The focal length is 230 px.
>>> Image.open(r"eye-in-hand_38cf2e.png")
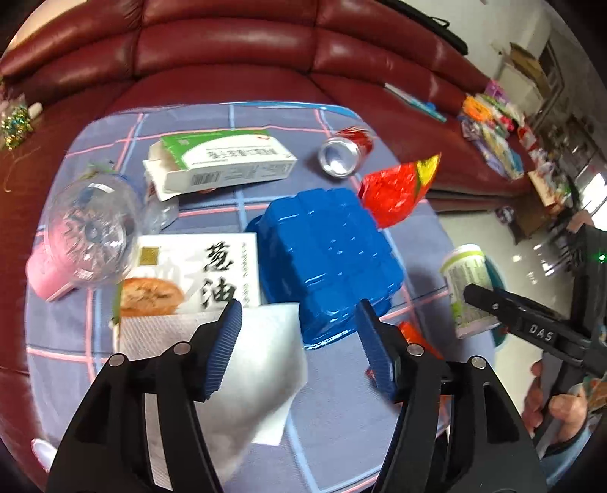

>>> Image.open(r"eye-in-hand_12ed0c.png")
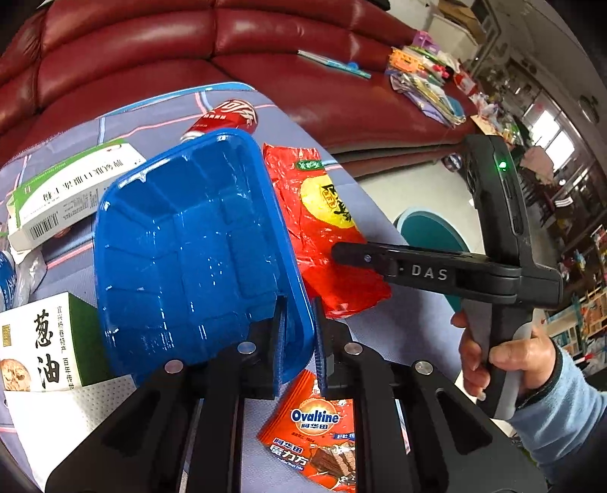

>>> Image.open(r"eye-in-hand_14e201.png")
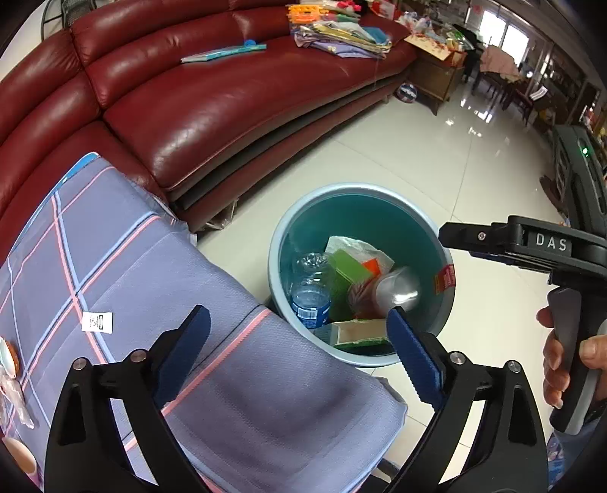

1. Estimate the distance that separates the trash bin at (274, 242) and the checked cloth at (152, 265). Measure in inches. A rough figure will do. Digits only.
5
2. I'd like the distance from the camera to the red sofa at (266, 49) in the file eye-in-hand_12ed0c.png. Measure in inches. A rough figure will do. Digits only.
27
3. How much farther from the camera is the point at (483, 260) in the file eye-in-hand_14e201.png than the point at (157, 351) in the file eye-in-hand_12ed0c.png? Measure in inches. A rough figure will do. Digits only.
24
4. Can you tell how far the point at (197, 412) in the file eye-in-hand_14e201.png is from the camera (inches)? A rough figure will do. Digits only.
5
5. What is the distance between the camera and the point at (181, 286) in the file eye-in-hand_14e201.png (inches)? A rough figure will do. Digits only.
7
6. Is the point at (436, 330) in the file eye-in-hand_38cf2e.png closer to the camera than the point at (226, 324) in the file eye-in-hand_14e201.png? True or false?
false
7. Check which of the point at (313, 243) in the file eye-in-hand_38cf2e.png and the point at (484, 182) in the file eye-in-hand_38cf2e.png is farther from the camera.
point at (484, 182) in the file eye-in-hand_38cf2e.png
